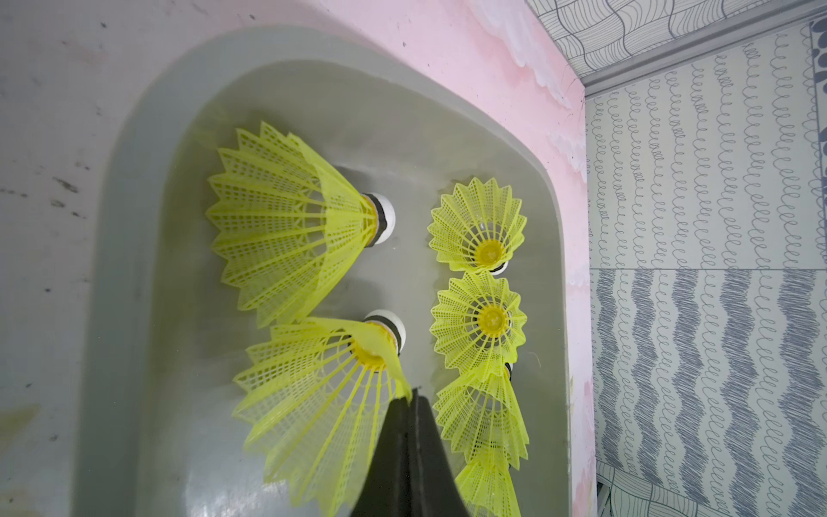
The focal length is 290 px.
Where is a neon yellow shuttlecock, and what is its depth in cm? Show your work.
Pixel: (478, 225)
Opposite edges: (433, 221), (522, 228)
Size in pixels = sqrt((522 - 433)**2 + (228 - 221)**2) = 89 px
Actual size ~ 6.0 cm
Depth = focal length * actual size / size in pixels = 290 * 6.0 / 89 = 19.6 cm
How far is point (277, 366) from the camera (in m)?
0.128
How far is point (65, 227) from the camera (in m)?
0.091
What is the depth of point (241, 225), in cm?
12.1
